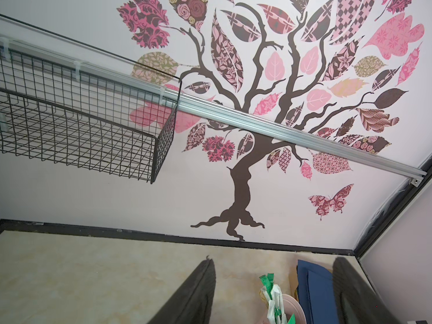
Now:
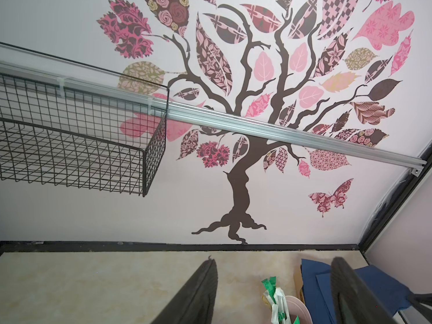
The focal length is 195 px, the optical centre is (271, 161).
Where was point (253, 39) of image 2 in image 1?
[267, 39]
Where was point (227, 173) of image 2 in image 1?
[230, 169]
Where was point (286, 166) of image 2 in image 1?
[289, 166]
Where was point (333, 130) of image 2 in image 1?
[338, 134]
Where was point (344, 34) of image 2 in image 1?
[356, 41]
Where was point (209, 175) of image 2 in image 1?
[212, 170]
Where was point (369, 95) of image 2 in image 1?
[375, 103]
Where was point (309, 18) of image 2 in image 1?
[322, 23]
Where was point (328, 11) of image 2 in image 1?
[341, 18]
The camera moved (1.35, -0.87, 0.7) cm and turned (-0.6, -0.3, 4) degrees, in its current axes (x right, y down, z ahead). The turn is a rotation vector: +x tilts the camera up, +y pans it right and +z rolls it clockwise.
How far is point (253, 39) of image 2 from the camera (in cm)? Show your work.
In image 1: (267, 39)
Lens distortion: small, but non-square pixels can throw off triangulation
Estimated depth ≈ 40.2 cm
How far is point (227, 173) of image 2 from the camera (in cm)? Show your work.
In image 1: (230, 169)
Lens distortion: small
Corrected for the turn = (230, 169) rotated by (0.6, 0.3, -4) degrees = (232, 170)
Parallax in x = 232 − 227 = 5 px, too small to triangulate
Estimated depth ≈ 56.8 cm
